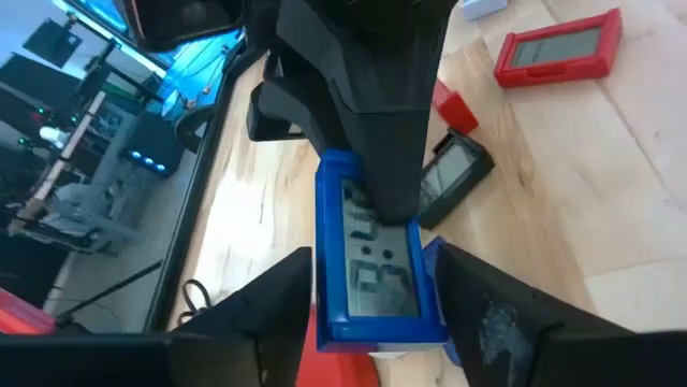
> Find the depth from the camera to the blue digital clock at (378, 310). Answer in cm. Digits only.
9.4
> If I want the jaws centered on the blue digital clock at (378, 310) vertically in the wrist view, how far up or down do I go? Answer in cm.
down 0.5
